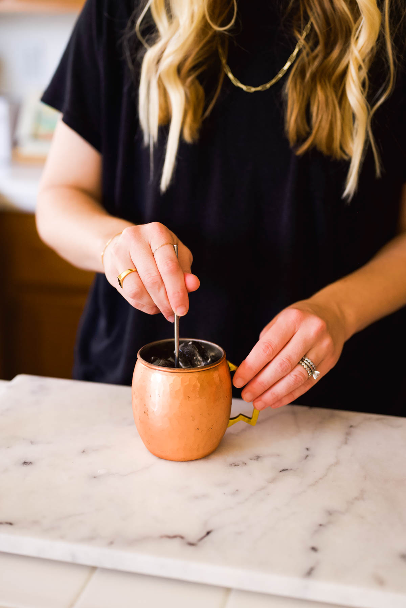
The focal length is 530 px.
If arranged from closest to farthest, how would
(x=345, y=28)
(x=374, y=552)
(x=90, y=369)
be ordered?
(x=374, y=552) < (x=345, y=28) < (x=90, y=369)

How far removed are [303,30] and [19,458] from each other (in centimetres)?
77

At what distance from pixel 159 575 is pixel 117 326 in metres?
0.63

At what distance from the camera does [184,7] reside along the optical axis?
80 cm

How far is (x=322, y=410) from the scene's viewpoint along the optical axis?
0.76 metres

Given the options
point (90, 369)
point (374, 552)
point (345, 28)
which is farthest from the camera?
point (90, 369)

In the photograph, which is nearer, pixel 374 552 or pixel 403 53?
pixel 374 552

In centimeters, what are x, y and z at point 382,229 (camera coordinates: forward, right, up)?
(98, 34, 14)

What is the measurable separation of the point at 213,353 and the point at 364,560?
11.0 inches

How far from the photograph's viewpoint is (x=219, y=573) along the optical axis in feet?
1.48

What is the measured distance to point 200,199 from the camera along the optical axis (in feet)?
3.12

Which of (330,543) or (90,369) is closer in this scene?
(330,543)

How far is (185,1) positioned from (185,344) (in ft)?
1.74

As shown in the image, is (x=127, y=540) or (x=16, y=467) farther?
(x=16, y=467)

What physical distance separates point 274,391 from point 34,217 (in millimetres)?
1222

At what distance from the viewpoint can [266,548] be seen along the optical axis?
0.47m

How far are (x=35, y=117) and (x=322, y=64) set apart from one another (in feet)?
5.27

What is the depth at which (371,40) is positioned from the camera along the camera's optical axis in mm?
790

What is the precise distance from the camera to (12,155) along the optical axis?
2129mm

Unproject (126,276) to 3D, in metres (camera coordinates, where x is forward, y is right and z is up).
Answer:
(0.62, -0.09, 0.03)

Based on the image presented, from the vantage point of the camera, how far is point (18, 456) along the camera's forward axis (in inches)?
23.9

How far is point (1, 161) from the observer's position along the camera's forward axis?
82.9 inches

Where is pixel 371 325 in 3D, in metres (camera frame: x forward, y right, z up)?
(1.02, 0.33, -0.04)
